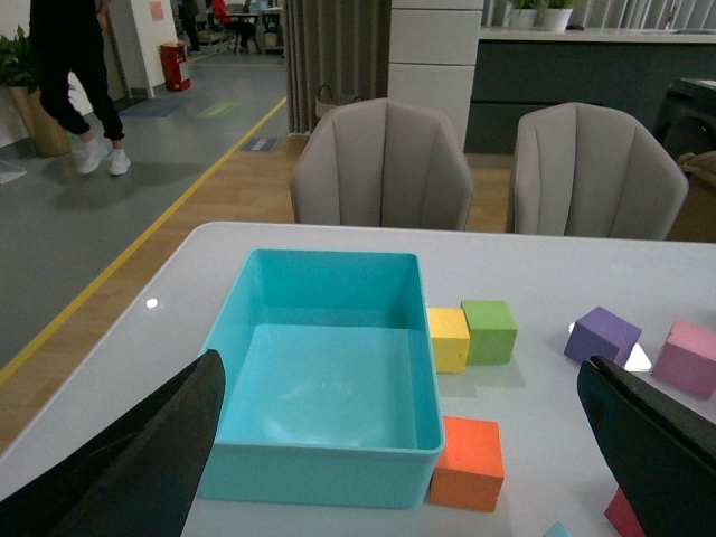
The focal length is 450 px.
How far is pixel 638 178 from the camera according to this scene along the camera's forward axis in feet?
3.213

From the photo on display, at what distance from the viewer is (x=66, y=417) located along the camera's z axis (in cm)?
51.9

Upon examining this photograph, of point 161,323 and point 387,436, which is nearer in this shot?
point 387,436

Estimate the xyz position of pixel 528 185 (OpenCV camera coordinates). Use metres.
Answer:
(0.375, -0.196, 0.975)

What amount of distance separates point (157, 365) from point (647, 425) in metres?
0.613

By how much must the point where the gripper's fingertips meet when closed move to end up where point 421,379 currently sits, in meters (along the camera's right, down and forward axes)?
(0.061, 0.095, 0.390)

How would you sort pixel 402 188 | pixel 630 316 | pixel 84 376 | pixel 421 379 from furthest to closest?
pixel 402 188 → pixel 630 316 → pixel 84 376 → pixel 421 379

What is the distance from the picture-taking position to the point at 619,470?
0.088m

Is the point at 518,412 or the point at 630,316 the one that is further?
the point at 630,316

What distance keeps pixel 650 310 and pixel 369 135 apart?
0.635 metres

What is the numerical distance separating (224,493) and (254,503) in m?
0.031

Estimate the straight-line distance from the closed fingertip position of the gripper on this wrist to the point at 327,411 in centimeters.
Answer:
44.9

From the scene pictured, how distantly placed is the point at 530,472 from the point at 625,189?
78.6 cm

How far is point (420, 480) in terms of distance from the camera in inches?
15.47

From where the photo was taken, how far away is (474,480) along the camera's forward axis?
403 millimetres

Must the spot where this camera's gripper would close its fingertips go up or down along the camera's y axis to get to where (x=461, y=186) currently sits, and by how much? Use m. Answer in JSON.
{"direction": "up", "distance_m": 0.214}

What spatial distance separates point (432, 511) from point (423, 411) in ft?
0.306

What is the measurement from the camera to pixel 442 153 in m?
0.972

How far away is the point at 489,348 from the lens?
57.4 centimetres

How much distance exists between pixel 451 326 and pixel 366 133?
572 mm

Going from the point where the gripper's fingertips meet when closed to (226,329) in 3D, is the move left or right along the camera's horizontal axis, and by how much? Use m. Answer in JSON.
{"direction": "left", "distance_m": 0.163}

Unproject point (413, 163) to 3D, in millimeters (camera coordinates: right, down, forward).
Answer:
(124, -246, 993)

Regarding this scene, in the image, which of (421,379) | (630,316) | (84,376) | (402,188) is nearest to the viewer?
(421,379)

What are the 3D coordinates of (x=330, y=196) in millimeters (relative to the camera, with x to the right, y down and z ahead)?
(-61, -176, 1010)

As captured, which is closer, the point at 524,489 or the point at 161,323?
the point at 524,489

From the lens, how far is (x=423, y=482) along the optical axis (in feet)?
1.302

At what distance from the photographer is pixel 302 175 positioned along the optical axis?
0.971 m
